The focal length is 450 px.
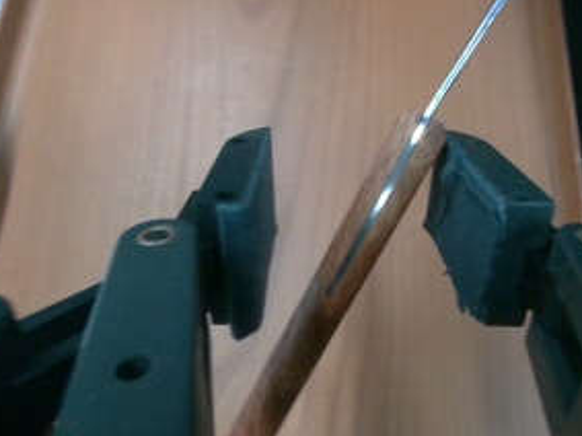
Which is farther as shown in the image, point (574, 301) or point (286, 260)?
point (286, 260)

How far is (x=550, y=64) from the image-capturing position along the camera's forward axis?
0.630 ft

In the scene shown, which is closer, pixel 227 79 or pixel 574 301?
pixel 574 301

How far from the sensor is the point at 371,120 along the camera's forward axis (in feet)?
0.652

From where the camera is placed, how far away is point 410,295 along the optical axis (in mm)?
177

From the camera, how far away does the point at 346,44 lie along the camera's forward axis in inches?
8.26

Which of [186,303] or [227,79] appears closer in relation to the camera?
[186,303]

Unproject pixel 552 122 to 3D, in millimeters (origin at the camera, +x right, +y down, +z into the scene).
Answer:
(115, -42, 187)

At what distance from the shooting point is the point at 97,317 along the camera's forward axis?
6.3cm

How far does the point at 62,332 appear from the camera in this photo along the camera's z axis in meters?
0.075

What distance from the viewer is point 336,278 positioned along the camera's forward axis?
0.091m

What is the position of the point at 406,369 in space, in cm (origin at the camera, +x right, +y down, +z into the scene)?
(4.5, 5.8, 17.1)

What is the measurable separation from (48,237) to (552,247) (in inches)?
7.75

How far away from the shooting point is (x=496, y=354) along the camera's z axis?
0.551ft

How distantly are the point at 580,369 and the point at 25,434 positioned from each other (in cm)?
8.5

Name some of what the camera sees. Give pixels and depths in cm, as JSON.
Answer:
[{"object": "brown wooden handle", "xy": [371, 231], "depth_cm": 8.8}]

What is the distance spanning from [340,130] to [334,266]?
0.119 m
